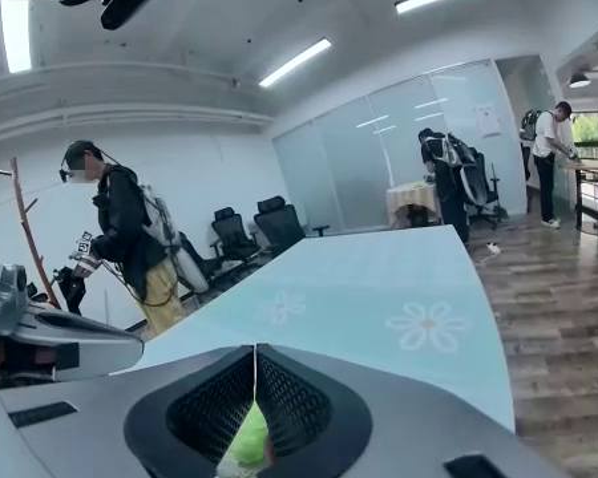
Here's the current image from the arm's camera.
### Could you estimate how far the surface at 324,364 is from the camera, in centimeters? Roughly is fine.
8

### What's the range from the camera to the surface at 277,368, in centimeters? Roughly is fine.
8

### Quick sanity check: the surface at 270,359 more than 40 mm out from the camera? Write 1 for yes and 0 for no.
1

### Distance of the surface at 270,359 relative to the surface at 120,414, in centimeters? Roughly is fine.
7

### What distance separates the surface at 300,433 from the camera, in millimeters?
64

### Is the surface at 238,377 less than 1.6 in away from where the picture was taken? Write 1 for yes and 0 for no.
0

